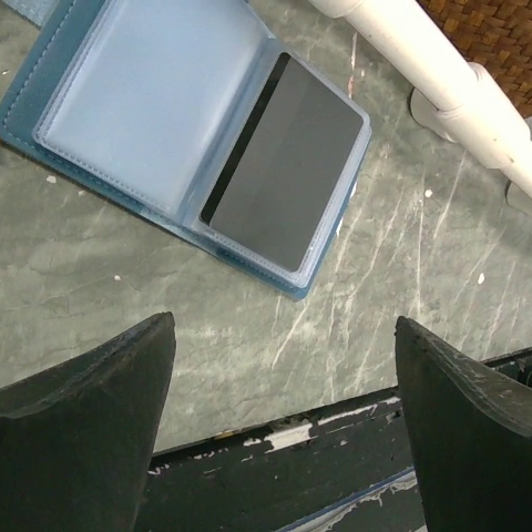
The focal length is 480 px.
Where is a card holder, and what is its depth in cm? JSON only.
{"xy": [146, 72], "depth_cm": 17.5}
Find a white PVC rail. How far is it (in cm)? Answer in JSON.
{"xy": [462, 105], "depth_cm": 24.2}
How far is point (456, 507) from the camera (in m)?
0.09
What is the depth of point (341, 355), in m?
0.29
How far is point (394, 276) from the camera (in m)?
0.31
